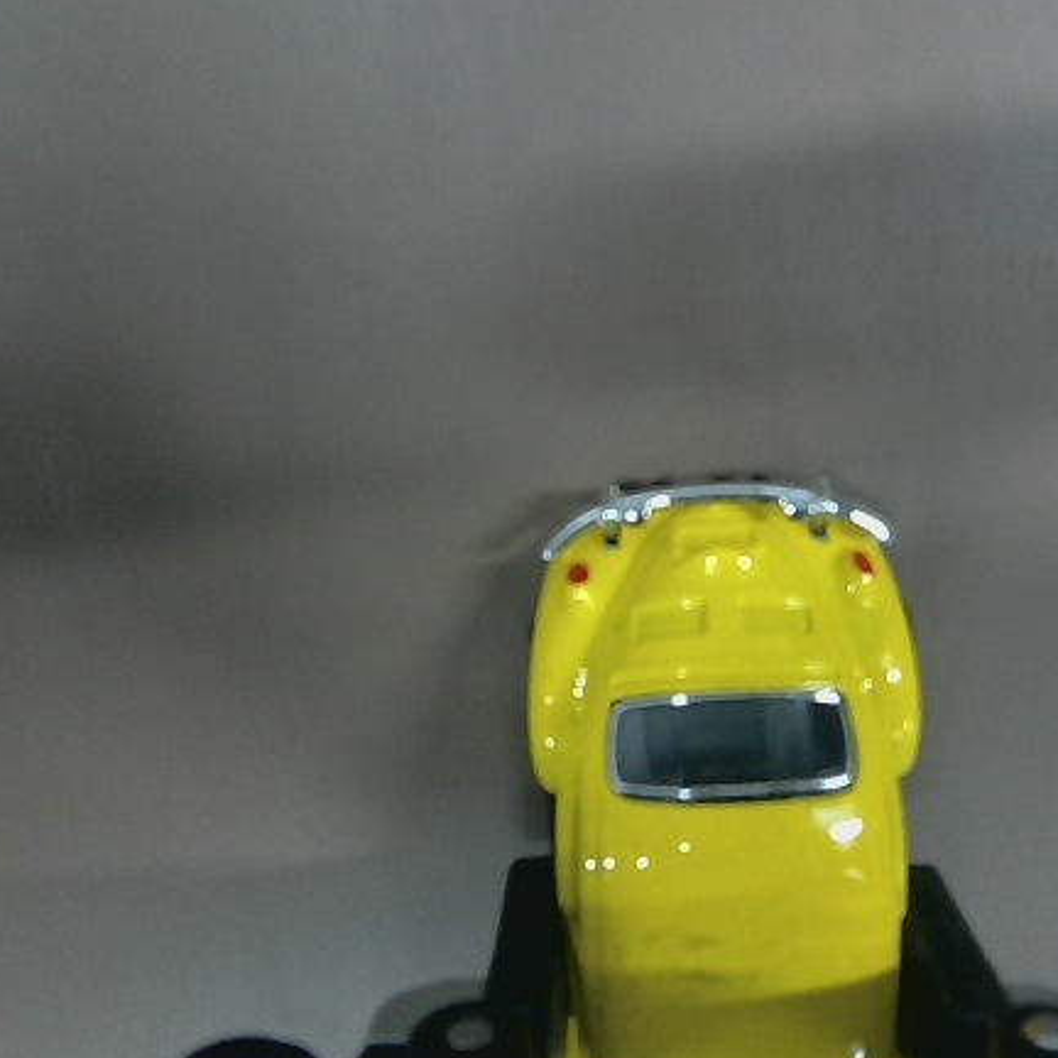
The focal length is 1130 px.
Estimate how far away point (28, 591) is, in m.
0.142
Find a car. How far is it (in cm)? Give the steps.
Position in the image: (726, 792)
Opposite edges: (555, 793), (900, 790)
Apparent span = sqrt((900 - 555)^2 + (793 - 790)^2) = 345 px
Physical span: about 4.1 cm
Distance from the camera = focal length * physical span / apparent span = 1130 * 4.1 / 345 = 13.4 cm
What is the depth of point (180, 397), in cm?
13.5
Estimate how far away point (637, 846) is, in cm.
12.6
